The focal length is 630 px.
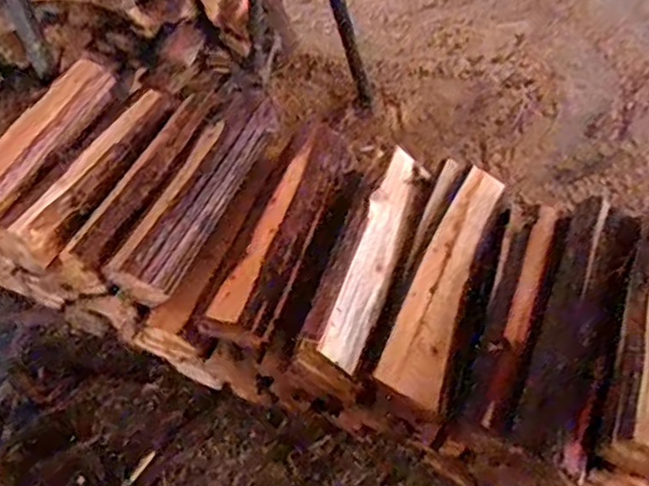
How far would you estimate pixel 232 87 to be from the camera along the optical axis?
192.0 centimetres

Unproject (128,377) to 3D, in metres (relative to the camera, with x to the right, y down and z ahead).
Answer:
(-0.495, 0.340, 1.533)

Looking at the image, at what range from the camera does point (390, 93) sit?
2275mm

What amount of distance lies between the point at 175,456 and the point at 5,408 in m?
0.457

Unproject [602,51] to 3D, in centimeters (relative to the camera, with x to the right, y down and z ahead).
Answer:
(99.6, -68.7, 242.8)

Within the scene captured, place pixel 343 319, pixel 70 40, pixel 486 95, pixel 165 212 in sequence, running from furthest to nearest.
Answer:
pixel 486 95
pixel 70 40
pixel 165 212
pixel 343 319

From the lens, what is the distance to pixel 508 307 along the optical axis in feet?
3.635

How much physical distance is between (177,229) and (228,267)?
123 millimetres

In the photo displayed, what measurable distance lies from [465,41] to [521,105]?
46.7 centimetres

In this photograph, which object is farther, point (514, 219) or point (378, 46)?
point (378, 46)

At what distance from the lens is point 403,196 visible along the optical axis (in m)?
1.285

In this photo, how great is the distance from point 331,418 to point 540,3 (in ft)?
6.614

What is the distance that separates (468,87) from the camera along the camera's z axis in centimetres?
230.7

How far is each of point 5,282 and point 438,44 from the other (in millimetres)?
1881

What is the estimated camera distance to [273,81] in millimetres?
2241

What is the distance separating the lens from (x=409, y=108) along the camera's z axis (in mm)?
2184

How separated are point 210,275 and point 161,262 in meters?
0.096

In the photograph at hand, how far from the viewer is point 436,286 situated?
1138 millimetres

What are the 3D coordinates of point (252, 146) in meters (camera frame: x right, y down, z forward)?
(-0.157, -0.209, 1.374)

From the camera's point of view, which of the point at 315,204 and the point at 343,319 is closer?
the point at 343,319

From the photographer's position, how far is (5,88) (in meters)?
2.176

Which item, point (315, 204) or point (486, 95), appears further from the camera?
point (486, 95)

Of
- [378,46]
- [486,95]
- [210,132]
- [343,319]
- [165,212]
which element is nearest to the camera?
[343,319]
